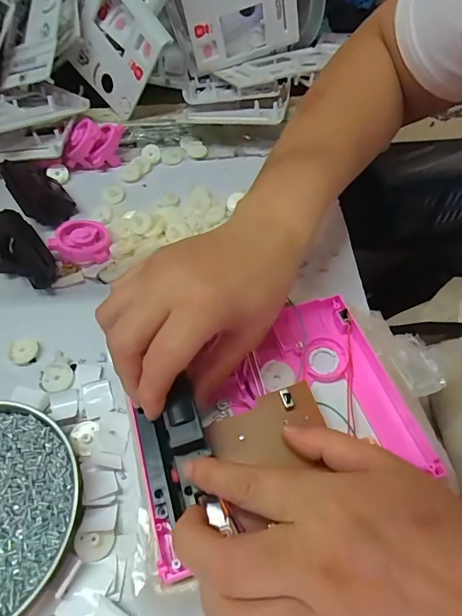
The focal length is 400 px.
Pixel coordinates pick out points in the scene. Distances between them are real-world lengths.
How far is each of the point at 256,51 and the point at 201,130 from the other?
5.83 inches

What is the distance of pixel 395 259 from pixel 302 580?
0.99 m

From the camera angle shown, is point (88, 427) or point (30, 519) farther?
point (88, 427)

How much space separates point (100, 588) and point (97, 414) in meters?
0.11

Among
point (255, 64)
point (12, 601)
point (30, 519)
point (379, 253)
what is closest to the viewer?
point (12, 601)

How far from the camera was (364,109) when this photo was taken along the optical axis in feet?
0.96

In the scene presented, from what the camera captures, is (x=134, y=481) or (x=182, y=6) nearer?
(x=134, y=481)

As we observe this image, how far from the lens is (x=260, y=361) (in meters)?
0.28

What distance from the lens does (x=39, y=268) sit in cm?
35.1

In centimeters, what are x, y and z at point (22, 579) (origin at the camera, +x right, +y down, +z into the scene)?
(-12.0, 15.6, 23.2)

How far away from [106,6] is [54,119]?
5.63 inches

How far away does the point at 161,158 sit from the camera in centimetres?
46.8

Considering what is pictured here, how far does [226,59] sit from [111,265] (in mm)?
346

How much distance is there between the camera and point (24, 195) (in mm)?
400

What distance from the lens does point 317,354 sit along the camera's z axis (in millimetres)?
285

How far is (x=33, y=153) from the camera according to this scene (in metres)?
0.45

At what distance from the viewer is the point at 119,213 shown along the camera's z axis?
410 millimetres

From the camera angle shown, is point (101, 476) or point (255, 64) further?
point (255, 64)

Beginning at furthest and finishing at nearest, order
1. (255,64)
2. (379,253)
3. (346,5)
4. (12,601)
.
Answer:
(379,253) > (346,5) > (255,64) > (12,601)

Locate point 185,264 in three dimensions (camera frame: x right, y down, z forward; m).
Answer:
(-0.024, -0.023, 0.216)

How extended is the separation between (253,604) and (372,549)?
0.05 metres

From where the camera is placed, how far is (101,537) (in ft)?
0.81

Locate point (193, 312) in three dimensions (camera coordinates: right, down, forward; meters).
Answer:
(-0.019, 0.002, 0.207)
